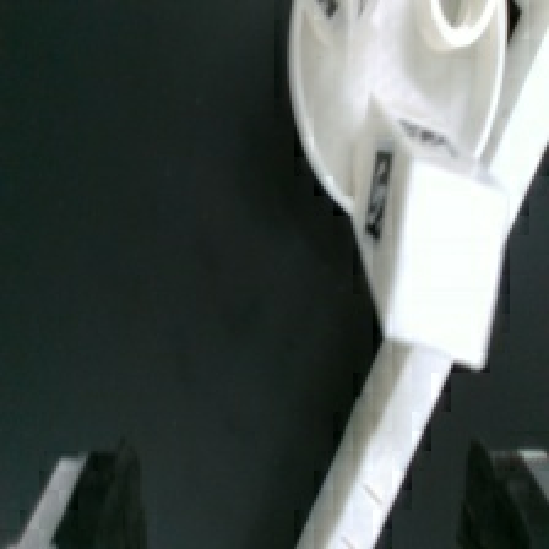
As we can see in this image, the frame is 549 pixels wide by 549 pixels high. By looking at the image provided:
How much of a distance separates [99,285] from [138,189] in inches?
1.50

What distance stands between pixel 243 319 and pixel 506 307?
6.08 inches

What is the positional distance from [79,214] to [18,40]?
58mm

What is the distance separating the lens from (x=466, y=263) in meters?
0.130

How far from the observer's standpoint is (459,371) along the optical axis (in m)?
0.232

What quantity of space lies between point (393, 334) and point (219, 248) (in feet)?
0.376

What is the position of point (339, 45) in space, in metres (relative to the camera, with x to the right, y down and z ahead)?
(0.032, -0.066, 0.201)

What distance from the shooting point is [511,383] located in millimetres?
234

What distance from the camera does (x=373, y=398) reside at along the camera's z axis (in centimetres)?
21.4

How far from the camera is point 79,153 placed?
0.210 m

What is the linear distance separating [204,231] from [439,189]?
5.15 inches

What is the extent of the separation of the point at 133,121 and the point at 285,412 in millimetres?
126

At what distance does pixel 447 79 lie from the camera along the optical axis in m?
0.205

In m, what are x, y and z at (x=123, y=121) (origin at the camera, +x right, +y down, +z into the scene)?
(-0.083, -0.045, 0.209)

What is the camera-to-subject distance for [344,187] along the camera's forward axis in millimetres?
196

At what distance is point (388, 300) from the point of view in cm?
13.2

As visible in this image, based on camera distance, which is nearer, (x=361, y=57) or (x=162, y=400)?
(x=361, y=57)

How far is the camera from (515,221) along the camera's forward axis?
22.4 centimetres

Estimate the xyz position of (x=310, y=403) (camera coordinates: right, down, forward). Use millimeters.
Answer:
(19, 45, 230)

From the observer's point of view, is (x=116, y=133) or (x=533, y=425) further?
(x=533, y=425)
